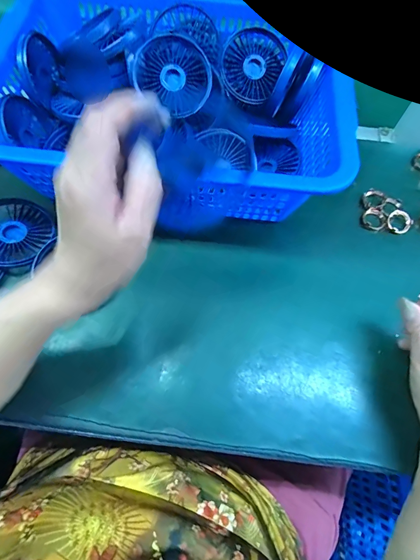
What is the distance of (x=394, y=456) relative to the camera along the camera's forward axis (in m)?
0.306

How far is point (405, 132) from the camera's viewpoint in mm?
450

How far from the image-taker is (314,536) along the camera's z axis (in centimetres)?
44.5

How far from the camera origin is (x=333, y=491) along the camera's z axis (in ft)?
1.576

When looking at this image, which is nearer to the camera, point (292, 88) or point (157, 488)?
point (157, 488)

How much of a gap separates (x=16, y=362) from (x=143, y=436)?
13.3cm

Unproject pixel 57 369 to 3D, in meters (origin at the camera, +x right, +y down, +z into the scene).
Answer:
(-0.151, 0.088, 0.325)

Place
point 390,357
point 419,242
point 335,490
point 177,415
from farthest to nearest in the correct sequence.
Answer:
point 335,490
point 419,242
point 390,357
point 177,415

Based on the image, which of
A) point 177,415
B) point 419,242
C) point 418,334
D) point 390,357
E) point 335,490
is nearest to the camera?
point 418,334

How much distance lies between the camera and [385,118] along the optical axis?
1.544 feet

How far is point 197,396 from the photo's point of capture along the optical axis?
33.8cm

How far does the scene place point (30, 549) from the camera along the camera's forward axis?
0.618 feet

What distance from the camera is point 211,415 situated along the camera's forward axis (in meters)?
0.328

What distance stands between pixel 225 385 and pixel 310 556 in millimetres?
286

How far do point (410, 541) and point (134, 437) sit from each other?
25.1 centimetres

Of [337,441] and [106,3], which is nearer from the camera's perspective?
[337,441]

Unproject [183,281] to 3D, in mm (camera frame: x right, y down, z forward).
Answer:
(-32, 2, 397)

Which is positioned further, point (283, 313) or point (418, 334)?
point (283, 313)

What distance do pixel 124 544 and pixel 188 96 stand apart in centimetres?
43.8

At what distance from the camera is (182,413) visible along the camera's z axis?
0.323 m

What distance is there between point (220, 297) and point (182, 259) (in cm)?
6.6

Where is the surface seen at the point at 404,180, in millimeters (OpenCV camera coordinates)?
(270, -138, 457)

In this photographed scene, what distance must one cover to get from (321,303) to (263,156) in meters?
0.194
